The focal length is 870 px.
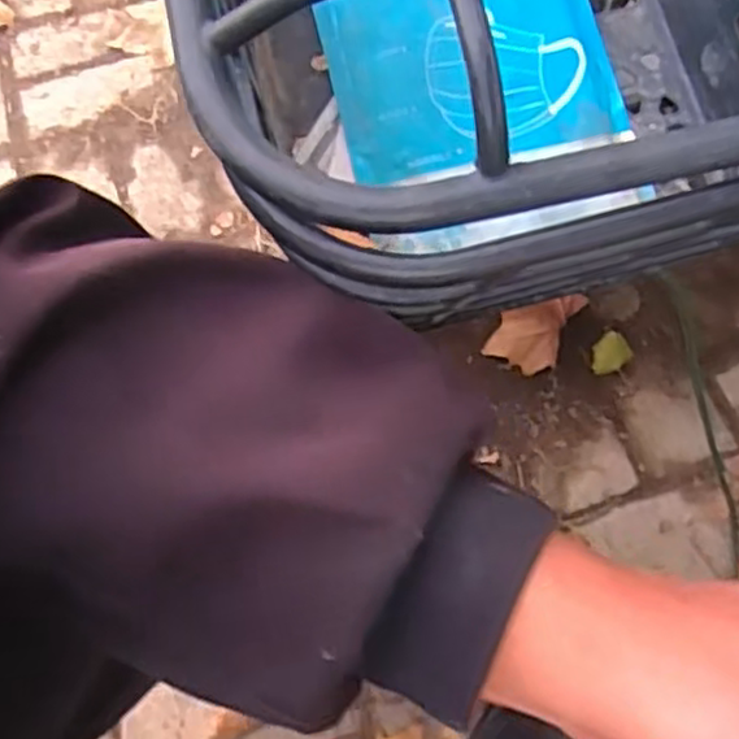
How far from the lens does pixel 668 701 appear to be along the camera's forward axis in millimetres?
229

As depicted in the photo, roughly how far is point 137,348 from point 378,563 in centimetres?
9.3

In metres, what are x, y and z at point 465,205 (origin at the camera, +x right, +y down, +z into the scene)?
(0.021, -0.035, 0.181)

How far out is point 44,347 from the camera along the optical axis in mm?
254

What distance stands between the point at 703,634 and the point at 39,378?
0.194 m

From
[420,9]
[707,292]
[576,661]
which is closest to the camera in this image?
[576,661]

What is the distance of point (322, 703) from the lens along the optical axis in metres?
0.258

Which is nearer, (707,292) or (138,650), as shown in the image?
(138,650)

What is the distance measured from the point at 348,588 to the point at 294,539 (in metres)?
0.019

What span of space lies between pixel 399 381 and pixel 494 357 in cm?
61.3

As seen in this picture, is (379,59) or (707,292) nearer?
(379,59)

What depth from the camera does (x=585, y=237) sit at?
190mm

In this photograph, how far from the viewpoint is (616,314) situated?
88.0 centimetres

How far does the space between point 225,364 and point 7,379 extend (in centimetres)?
6.0

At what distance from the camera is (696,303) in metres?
0.874

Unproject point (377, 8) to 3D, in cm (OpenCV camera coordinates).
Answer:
(0.4, -16.6, 37.8)

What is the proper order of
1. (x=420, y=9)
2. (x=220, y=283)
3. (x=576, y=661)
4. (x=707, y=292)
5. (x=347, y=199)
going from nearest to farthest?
1. (x=347, y=199)
2. (x=576, y=661)
3. (x=220, y=283)
4. (x=420, y=9)
5. (x=707, y=292)

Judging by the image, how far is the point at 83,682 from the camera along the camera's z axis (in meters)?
0.362

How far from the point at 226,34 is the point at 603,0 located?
285 mm

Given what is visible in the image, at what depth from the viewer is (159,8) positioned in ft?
3.558

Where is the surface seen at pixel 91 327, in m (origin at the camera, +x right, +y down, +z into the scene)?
(-0.080, -0.013, 0.256)

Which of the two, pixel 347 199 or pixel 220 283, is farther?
pixel 220 283

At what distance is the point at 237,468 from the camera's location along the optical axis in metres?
0.244
